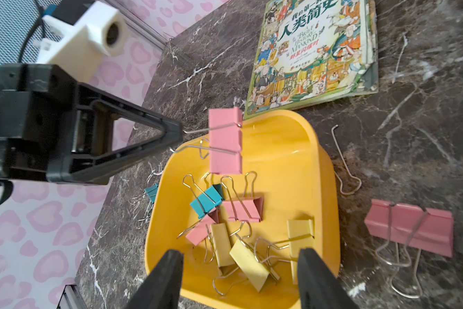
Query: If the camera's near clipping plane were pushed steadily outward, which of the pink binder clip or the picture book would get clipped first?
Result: the pink binder clip
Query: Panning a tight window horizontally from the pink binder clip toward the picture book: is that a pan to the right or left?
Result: right
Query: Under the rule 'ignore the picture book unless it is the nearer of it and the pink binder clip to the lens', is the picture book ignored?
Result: yes
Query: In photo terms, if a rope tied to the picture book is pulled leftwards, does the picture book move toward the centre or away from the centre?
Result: toward the centre
